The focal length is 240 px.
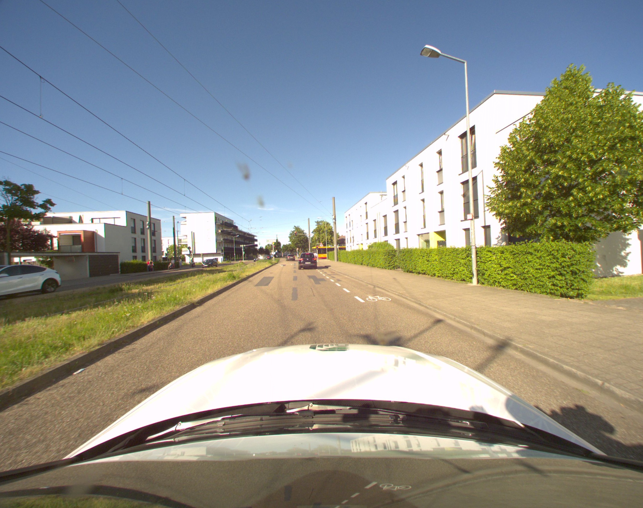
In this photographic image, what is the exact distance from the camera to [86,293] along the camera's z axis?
11563 millimetres

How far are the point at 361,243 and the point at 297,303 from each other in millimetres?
31198

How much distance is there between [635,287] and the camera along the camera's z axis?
21.2 feet

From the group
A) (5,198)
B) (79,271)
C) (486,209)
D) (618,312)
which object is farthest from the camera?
(79,271)

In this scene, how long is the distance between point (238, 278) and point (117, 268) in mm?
24529

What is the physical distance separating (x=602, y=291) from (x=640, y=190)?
9.47ft

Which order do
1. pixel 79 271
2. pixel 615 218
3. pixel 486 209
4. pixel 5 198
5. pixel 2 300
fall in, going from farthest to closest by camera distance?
pixel 79 271, pixel 5 198, pixel 2 300, pixel 486 209, pixel 615 218

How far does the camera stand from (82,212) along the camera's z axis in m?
35.0

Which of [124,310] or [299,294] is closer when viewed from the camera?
[124,310]

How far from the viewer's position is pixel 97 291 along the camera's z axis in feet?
40.1

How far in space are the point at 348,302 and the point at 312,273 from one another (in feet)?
36.0

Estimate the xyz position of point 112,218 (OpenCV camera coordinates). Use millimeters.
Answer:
(-31417, -5013, 35428)

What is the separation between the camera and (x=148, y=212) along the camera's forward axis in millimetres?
34308

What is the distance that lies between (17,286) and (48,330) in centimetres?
1080

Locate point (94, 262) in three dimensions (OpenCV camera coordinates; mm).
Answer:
(-24342, 1008, 25297)

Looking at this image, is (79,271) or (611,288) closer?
(611,288)

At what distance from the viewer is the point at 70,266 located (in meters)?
24.3

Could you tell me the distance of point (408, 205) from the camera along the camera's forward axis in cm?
2163

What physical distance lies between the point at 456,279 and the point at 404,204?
13.6 metres

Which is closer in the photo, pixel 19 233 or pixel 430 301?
pixel 430 301

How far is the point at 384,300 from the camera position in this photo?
7.32 meters

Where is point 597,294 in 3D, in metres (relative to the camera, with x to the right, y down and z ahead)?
(6.77, 1.03, 6.01)

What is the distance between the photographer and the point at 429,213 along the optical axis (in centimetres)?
1834
